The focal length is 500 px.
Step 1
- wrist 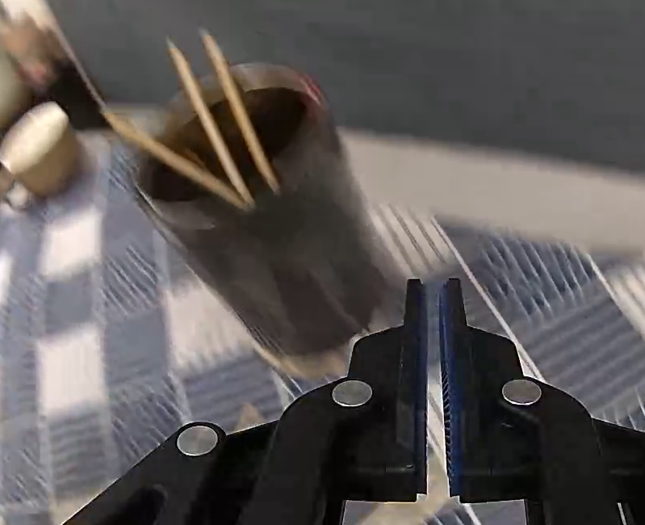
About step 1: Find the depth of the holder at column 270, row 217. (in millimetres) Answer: 214 mm
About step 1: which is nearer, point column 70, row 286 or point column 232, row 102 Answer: point column 232, row 102
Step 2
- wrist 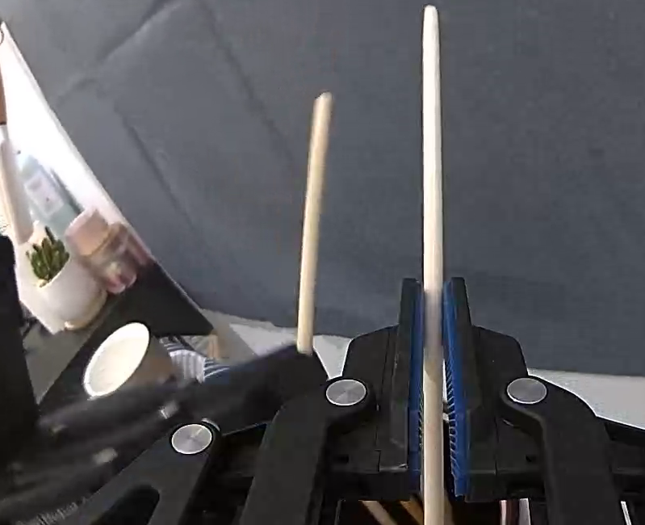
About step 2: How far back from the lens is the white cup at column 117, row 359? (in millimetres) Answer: 507 mm
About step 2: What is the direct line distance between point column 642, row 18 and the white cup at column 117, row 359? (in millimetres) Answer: 540 mm
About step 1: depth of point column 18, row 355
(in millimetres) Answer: 415 mm
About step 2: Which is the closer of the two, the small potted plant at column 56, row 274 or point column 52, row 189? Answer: the small potted plant at column 56, row 274
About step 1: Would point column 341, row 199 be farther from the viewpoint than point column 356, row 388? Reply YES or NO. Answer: YES
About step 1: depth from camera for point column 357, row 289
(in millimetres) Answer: 286 mm
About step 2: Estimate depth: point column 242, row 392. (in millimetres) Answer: 150 mm
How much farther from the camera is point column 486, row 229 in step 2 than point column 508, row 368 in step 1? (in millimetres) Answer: 150 mm
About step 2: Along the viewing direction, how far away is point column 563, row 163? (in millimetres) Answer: 182 mm
